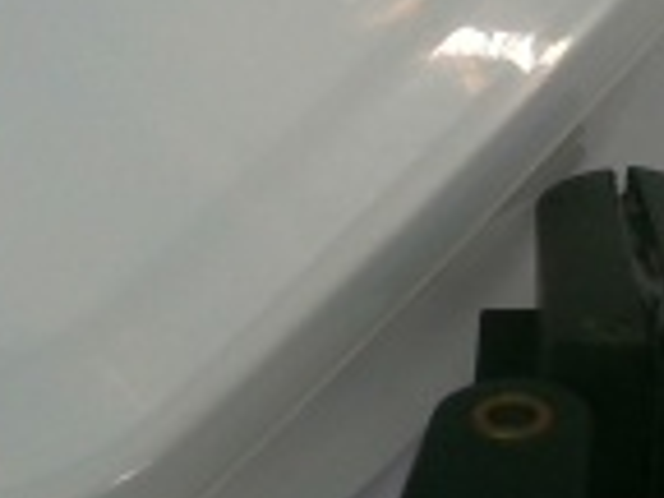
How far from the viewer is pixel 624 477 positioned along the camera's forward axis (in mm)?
74

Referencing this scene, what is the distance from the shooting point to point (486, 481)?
0.063 metres

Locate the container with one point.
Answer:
(136, 34)

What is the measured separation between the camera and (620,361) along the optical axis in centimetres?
7.3

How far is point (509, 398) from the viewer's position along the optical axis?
0.070 m

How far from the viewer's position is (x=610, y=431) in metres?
0.074

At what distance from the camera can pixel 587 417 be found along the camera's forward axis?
0.067 meters
